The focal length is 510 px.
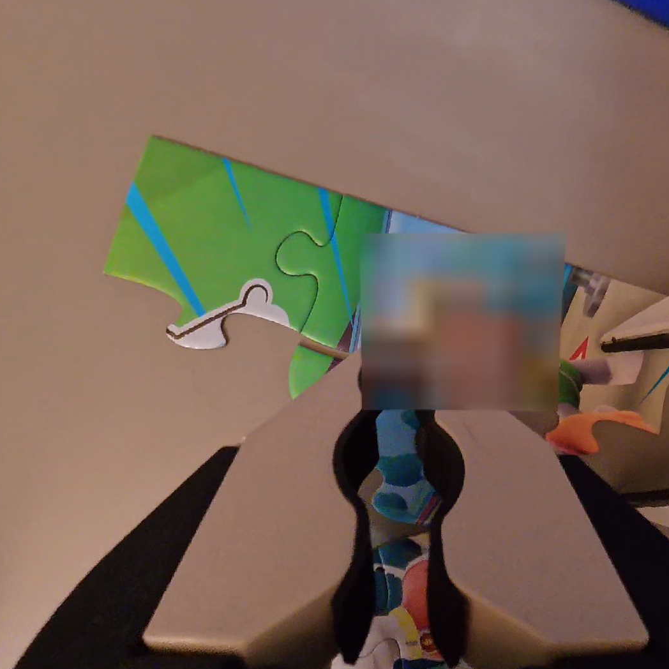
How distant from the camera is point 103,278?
16.6 cm

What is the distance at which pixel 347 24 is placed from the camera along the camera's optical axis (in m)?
0.177

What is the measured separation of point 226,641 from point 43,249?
140mm

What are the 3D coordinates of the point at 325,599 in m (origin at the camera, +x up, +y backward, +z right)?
(-0.036, -0.065, -0.001)

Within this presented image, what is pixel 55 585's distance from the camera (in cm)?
14.9

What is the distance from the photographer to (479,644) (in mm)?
63

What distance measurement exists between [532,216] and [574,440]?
0.237ft

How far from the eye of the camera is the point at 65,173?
17.2 centimetres

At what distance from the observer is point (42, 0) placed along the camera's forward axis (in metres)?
0.182

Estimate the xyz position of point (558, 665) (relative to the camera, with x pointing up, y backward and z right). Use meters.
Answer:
(-0.040, -0.054, 0.027)

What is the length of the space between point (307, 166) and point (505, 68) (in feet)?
0.234

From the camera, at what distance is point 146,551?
7.7cm

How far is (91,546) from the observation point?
0.151 m

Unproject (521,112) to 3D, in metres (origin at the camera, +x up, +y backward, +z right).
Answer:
(0.070, -0.169, 0.061)

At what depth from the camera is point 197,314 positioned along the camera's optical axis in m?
0.162
